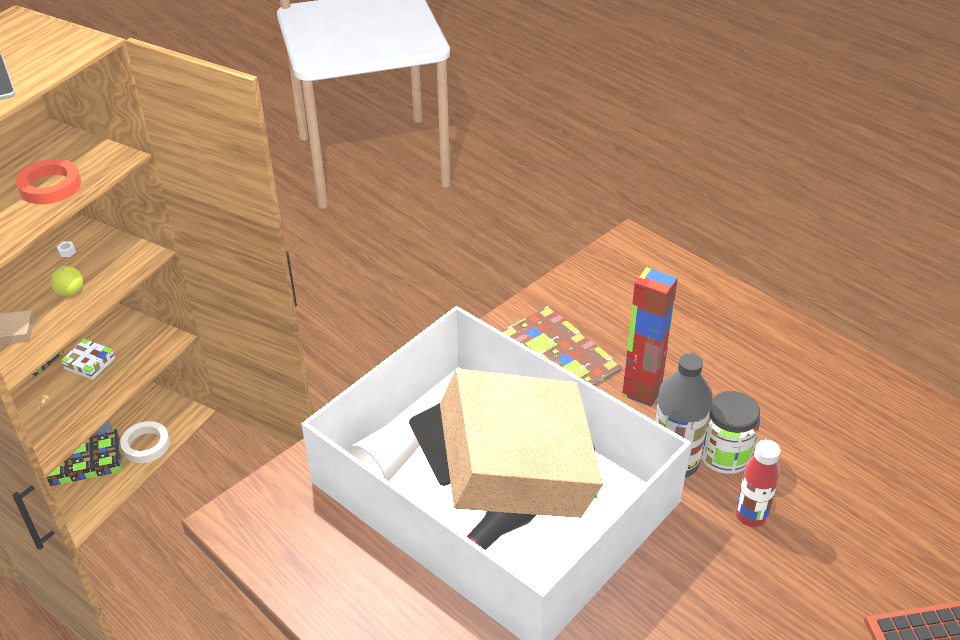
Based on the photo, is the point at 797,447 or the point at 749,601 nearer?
the point at 749,601

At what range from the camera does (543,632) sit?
129.6 cm

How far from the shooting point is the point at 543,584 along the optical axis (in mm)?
1390

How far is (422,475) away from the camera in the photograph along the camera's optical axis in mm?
1521

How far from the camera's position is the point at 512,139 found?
3.584 metres

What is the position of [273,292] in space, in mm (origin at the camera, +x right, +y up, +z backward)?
(-426, 57, -2287)

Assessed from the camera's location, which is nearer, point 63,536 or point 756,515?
point 756,515

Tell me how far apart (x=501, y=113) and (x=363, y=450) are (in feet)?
7.741

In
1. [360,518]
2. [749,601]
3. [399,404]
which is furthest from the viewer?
[399,404]

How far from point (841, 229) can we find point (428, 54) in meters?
1.291

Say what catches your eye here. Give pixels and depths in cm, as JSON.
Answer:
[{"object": "cup", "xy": [387, 448], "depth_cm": 147.6}, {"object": "bottle", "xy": [686, 406], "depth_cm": 142.4}]

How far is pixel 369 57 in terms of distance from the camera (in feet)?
10.054

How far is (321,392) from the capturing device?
2760mm

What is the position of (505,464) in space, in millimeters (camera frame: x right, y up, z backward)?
(30, -171, -1313)

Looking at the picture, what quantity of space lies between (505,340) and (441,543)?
0.331 meters

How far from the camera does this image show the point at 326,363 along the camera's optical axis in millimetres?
2836

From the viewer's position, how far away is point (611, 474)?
1519 millimetres

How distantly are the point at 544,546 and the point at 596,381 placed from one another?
0.309 metres
